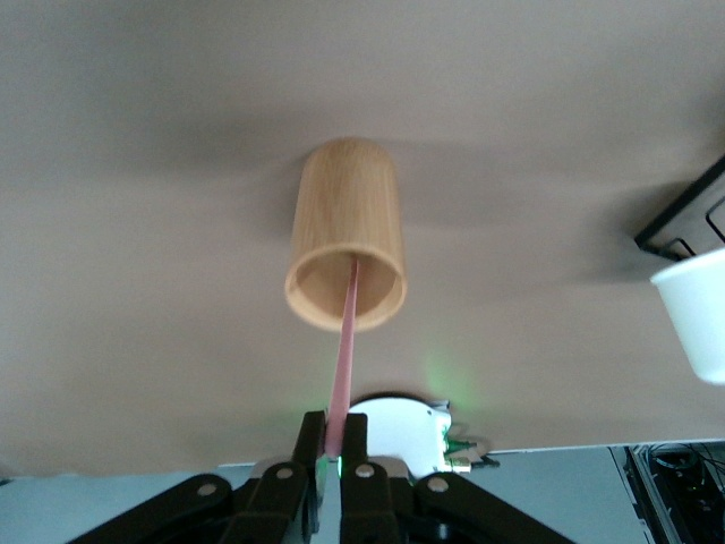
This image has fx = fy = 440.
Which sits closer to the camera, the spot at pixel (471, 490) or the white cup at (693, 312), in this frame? The spot at pixel (471, 490).
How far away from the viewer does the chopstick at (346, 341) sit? 222 mm.
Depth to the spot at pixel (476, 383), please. 622 mm.
